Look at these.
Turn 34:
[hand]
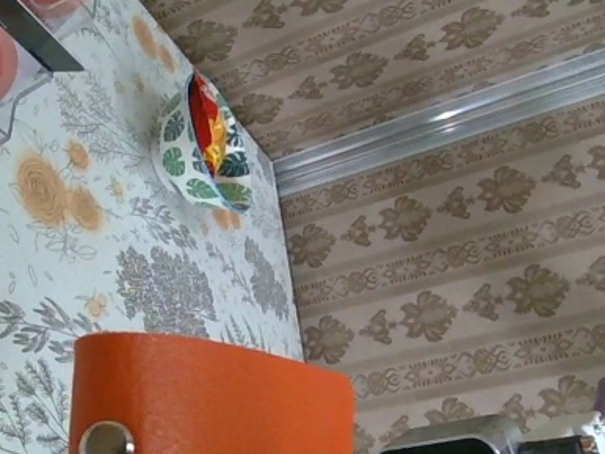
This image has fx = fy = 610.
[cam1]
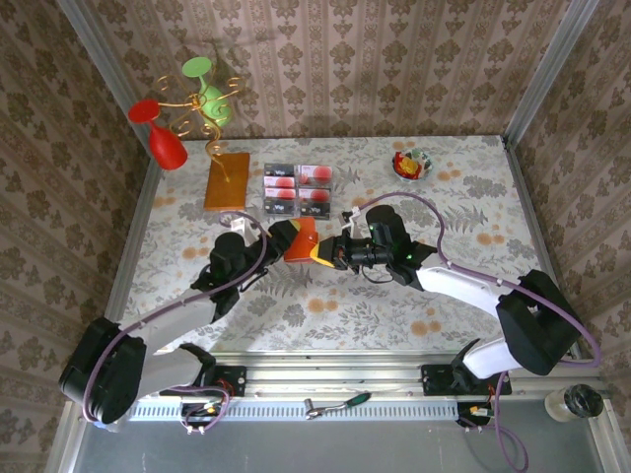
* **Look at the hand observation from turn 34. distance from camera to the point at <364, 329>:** 813mm
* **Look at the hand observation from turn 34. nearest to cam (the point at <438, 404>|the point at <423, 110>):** the point at <438, 404>
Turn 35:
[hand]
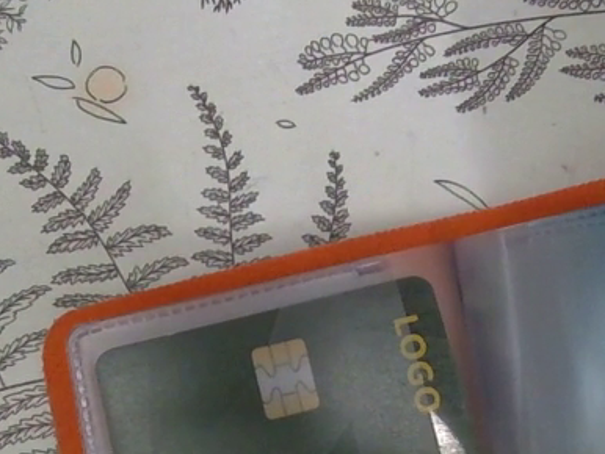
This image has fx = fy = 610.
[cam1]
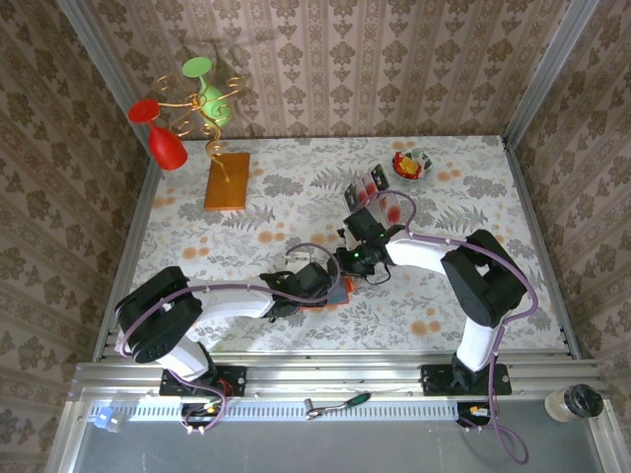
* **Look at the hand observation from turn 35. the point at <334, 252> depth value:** 103mm
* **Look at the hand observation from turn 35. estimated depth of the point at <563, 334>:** 101mm
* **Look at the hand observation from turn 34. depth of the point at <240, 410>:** 79mm
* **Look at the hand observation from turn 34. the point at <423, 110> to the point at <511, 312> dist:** 298mm
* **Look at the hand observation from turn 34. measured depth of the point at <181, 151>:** 480mm
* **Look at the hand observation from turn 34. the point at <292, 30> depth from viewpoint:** 691mm
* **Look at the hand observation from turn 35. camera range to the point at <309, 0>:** 119mm
